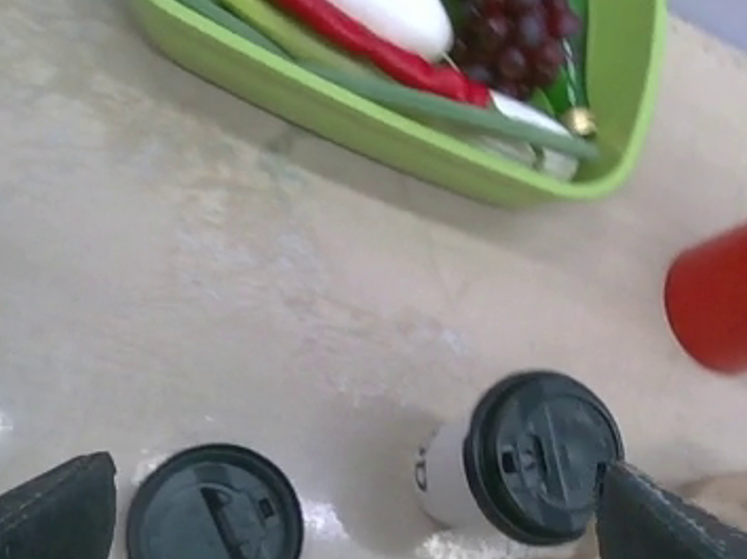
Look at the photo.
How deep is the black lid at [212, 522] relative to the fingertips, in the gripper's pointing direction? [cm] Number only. 14.4
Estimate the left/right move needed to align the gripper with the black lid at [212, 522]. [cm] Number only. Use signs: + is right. -9.1
